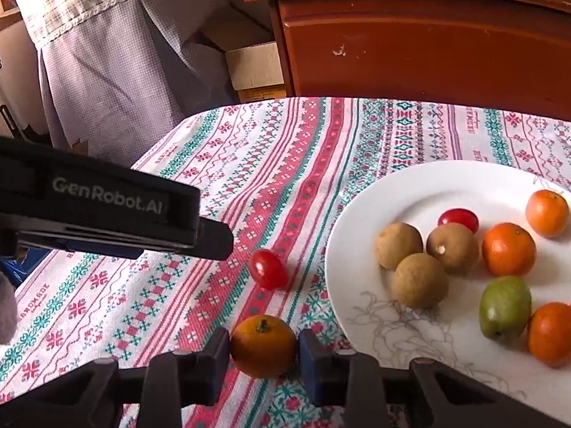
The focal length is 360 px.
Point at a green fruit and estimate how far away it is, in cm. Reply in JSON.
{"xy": [506, 299], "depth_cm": 13.4}
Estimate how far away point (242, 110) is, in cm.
38.6
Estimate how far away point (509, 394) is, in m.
0.12
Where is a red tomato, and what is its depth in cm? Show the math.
Pixel: (267, 268)
Edges: (252, 254), (284, 286)
Apparent size = √((284 - 252)² + (286 - 254)²) = 45 px
Actual size ≈ 2.6 cm
Distance from the camera = focal length · actual size / apparent size = 360 · 2.6 / 45 = 20.8 cm
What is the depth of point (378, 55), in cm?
31.5
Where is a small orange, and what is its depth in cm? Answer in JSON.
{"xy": [546, 208], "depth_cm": 17.0}
